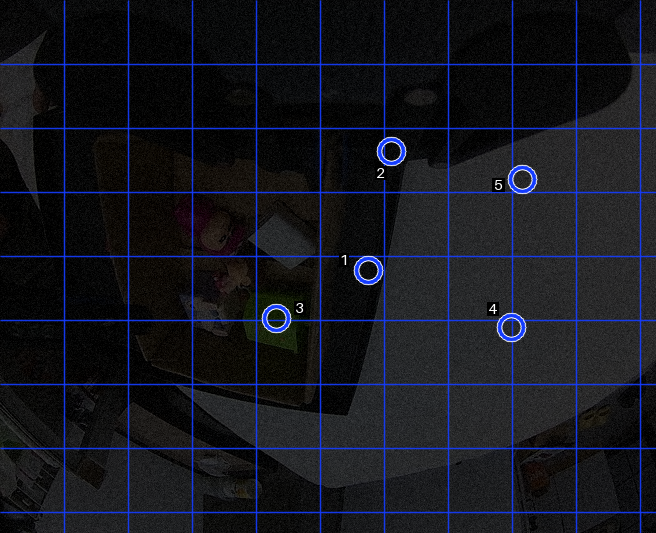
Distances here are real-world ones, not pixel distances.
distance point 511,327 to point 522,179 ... 16 cm.
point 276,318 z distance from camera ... 23 cm.
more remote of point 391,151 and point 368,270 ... Point 368,270.
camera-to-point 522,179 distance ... 21 cm.
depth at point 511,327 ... 29 cm.
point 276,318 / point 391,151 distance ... 18 cm.
